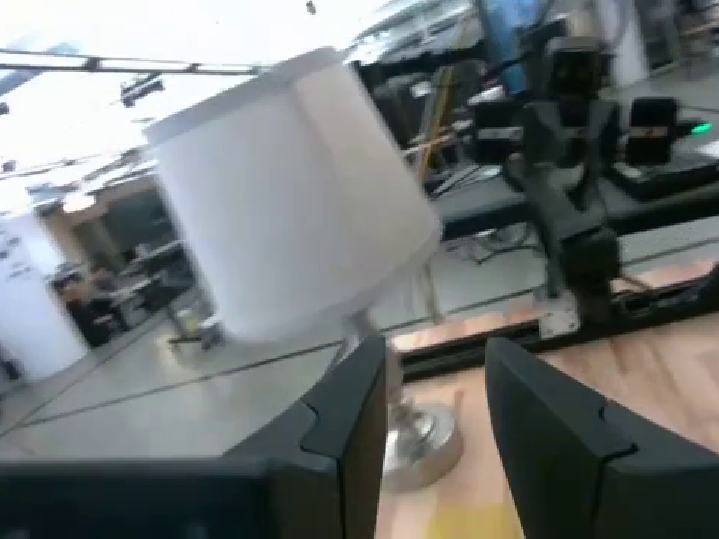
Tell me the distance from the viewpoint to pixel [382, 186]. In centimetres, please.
Maybe 43.4 centimeters.

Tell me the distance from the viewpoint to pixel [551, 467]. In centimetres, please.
Maybe 7.0 centimeters.

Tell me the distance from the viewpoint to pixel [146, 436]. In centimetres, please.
Maybe 319.9 centimeters.

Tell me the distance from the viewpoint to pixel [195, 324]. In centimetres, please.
Maybe 455.4 centimeters.

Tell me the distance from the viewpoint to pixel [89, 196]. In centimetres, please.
Maybe 501.1 centimeters.

